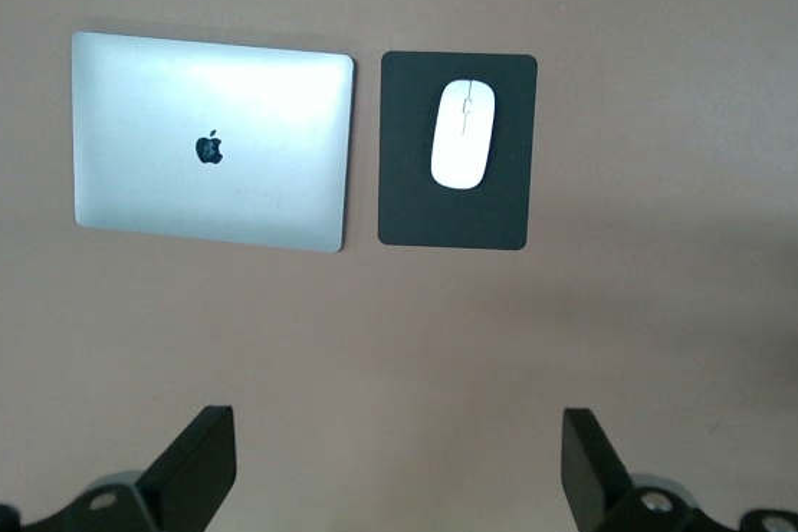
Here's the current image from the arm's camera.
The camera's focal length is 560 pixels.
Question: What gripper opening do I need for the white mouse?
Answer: The true width of the white mouse is 0.059 m.

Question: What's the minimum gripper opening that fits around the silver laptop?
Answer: To fit around the silver laptop, the fingers should spread 0.210 m.

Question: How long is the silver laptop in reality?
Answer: The estimated length of the silver laptop is 0.305 m.

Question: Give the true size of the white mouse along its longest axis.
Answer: The true length of the white mouse, not its pixel size, is 0.113 m.

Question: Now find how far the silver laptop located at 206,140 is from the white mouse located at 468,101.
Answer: distance from the white mouse located at 468,101 to the silver laptop located at 206,140 is roughly 0.285 m

